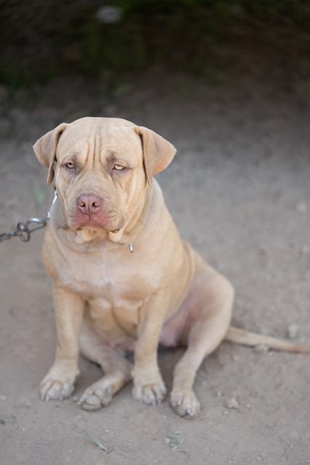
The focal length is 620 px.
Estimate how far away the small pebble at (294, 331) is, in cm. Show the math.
Opposite edges: (293, 323), (293, 339)
True span ≈ 12.4 cm
Span in pixels = 339 - 323 = 16 px
Depth = focal length · true span / span in pixels = 620 · 12.4 / 16 = 480.5 cm
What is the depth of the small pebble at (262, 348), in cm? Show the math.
Opposite edges: (254, 347), (269, 349)
True span ≈ 10.9 cm
Span in pixels = √((269 - 254)² + (349 - 347)²) = 15 px
Depth = focal length · true span / span in pixels = 620 · 10.9 / 15 = 450.5 cm
